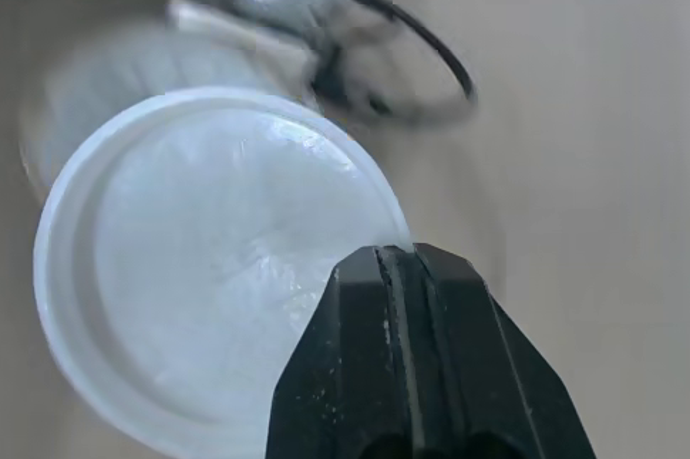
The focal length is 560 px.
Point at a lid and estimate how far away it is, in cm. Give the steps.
Location: (207, 296)
Edge pixels: (90, 405), (297, 104)
Apparent span = √((297 − 90)² + (405 − 104)²) = 365 px
Actual span ≈ 6.5 cm
Depth = focal length × actual span ÷ apparent span = 560 × 6.5 ÷ 365 = 10.0 cm
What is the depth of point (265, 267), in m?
0.110
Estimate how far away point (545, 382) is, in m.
0.063
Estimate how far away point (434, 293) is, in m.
0.073
